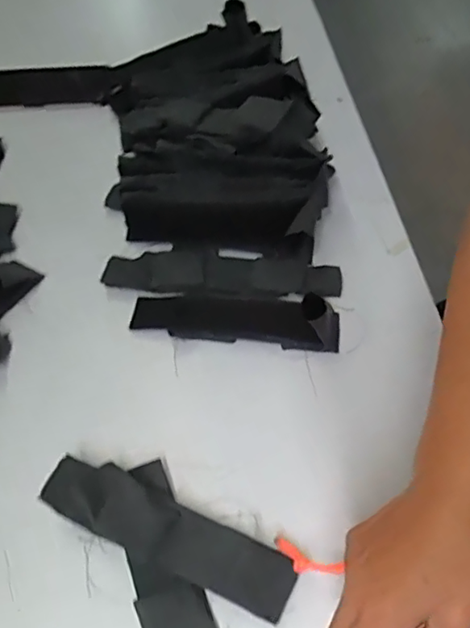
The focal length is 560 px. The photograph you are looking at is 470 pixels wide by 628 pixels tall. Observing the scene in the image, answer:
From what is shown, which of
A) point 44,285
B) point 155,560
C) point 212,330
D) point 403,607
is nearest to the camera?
point 403,607

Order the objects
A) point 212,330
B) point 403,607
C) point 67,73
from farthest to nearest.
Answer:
point 67,73
point 212,330
point 403,607

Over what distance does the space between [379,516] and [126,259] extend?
39.4 centimetres

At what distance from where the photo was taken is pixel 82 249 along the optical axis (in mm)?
618

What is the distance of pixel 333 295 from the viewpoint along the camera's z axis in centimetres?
54.8

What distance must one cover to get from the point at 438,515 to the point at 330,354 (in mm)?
243

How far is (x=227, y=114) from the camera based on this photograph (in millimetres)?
589

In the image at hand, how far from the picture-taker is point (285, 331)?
518 millimetres

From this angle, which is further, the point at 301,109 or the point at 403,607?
the point at 301,109

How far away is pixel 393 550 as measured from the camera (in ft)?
0.933

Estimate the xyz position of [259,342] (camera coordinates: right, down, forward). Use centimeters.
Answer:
(2.3, 2.7, 52.7)

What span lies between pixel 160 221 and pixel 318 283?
0.179 meters

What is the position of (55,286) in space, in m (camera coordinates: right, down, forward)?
(-0.194, -0.030, 0.617)

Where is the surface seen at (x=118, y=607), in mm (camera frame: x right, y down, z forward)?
(-84, 213, 404)

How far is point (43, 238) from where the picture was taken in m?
0.637

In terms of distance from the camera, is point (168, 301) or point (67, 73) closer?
point (168, 301)

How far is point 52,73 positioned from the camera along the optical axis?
85.7 centimetres

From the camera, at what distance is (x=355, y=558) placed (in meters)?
0.303

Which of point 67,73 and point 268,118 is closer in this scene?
point 268,118

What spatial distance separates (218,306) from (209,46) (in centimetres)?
38.8

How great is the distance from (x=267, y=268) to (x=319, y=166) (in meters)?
0.111

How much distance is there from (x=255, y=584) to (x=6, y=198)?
0.530 metres

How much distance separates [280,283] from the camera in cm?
55.0
